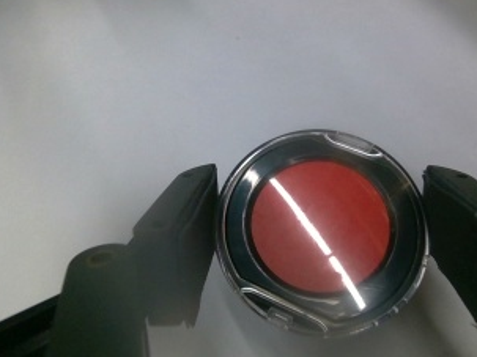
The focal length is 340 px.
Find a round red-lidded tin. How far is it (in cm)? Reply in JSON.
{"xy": [323, 242], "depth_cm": 8.1}
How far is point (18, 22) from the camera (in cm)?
18.8
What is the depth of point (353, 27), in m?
0.169
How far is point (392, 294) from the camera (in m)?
0.073
